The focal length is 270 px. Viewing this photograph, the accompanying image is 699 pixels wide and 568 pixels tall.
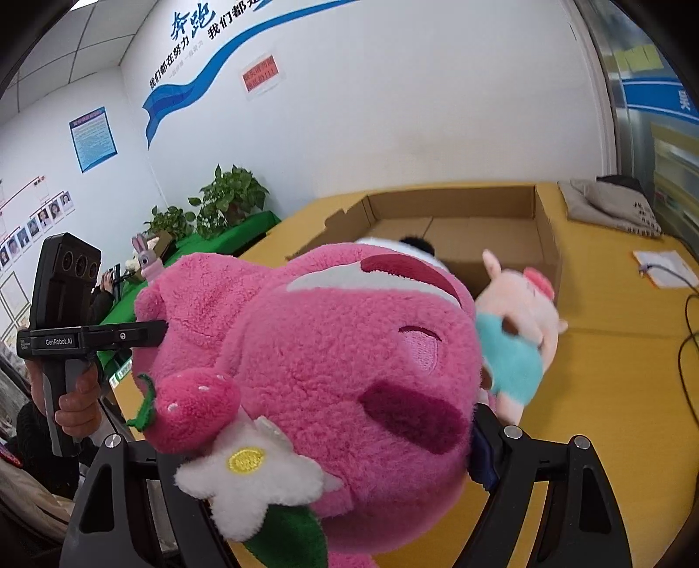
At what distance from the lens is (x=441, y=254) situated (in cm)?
49.4

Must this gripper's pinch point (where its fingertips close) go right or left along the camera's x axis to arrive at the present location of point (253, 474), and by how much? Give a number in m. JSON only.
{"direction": "left", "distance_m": 0.022}

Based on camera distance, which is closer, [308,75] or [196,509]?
[196,509]

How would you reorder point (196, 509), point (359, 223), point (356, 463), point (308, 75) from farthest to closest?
point (308, 75), point (359, 223), point (356, 463), point (196, 509)

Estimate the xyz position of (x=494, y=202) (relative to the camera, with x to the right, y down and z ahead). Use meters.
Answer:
(0.343, -0.231, 0.536)

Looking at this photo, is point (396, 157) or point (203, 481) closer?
point (203, 481)

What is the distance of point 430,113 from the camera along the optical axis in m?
0.782

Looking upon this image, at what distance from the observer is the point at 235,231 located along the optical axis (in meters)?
1.327

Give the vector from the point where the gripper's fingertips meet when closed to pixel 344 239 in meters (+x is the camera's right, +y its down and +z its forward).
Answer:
(-0.011, -0.179, 0.483)

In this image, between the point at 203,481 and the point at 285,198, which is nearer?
the point at 203,481

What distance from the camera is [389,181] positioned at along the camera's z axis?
1.055 metres

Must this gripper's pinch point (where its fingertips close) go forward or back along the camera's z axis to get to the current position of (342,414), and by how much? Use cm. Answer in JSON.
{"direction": "back", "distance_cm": 6.3}

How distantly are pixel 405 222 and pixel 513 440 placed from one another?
662mm

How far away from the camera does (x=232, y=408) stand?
62 millimetres

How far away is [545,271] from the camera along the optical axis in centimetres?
26.2

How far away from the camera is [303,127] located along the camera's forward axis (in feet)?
3.411

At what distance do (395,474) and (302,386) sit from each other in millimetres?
36

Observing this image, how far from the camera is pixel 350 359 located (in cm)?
7.2

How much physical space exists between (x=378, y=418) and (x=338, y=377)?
16 mm

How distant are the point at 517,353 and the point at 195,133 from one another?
1.970 meters

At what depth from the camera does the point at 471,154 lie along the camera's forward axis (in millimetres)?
817

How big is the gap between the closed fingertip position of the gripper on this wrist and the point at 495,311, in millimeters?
151

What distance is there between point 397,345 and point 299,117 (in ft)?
4.243

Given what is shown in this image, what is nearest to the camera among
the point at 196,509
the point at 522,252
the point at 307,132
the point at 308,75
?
the point at 196,509

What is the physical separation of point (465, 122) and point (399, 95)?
267 millimetres

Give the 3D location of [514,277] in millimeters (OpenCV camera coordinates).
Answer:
(164, -24, 229)

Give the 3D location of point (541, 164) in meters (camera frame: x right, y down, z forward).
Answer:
(0.699, -0.495, 0.695)
